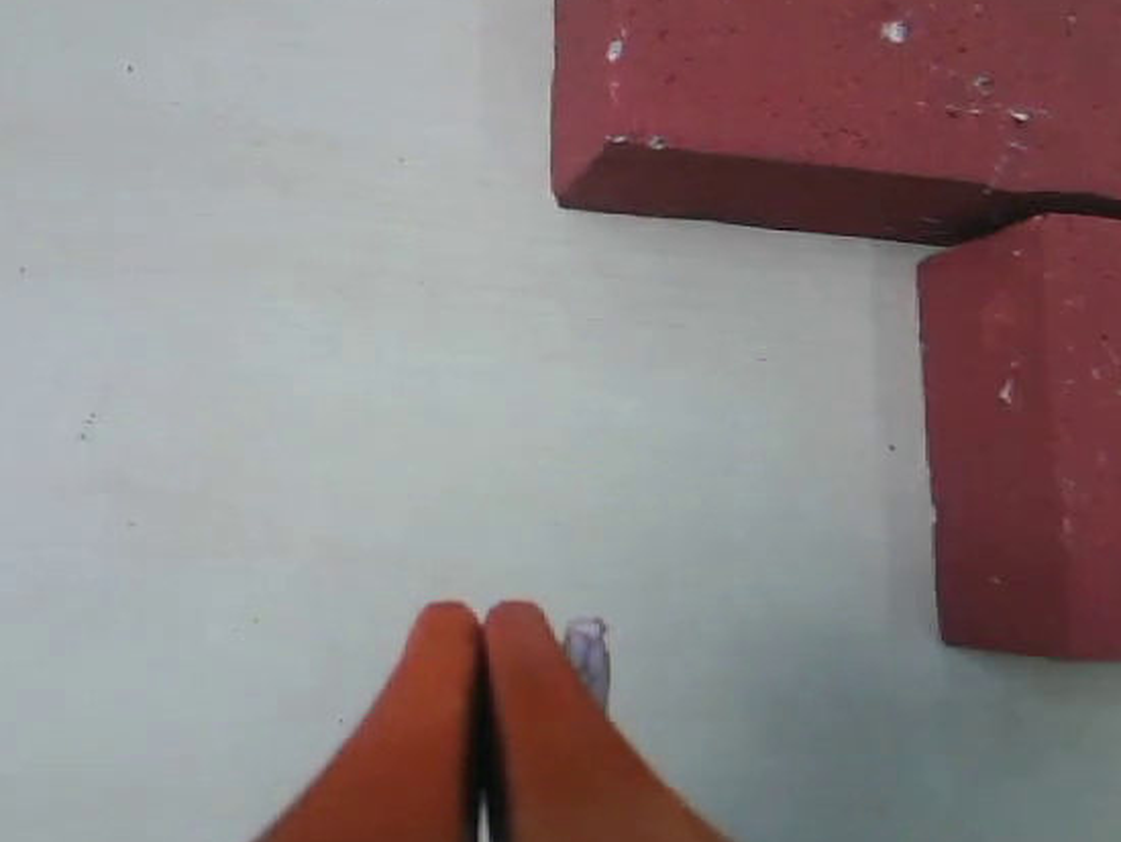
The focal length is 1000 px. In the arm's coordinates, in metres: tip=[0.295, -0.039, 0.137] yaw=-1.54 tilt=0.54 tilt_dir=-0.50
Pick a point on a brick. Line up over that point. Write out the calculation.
Brick: pixel (1024, 306)
Going straight down, the gripper lands at: (308, 592)
Gap right in the image ≈ 0.187 m
Gap up in the image ≈ 0.078 m
Image right, in the arm's axes = (cos(yaw), sin(yaw)) = (cos(-1.54), sin(-1.54)) = (0.031, -1.000)
Image up, in the arm's axes = (-sin(yaw), cos(yaw)) = (1.000, 0.031)
Move = gap right × image right + gap up × image up = 0.187 × (0.031, -1.000) + 0.078 × (1.000, 0.031) = (0.084, -0.185) m
Goal = tip + move = (0.295, -0.039) + (0.084, -0.185) = (0.379, -0.224) m
Length of the move = √(0.084² + (-0.185)²) = 0.203 m
Already lined up (within 0.02 m)? 0.203 ≥ 0.02, so no
